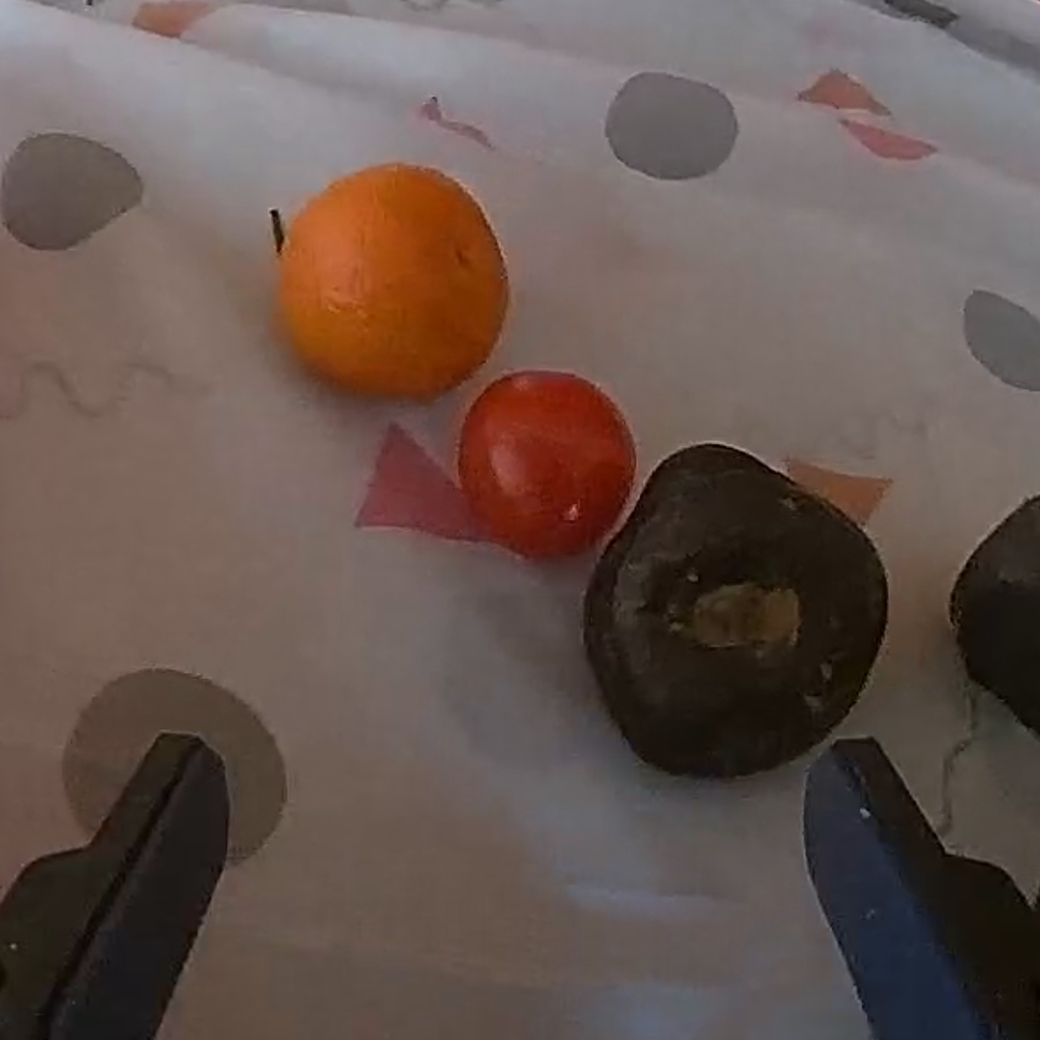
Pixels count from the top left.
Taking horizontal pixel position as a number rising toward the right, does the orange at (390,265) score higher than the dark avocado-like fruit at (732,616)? no
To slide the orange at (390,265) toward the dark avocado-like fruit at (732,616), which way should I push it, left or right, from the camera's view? right
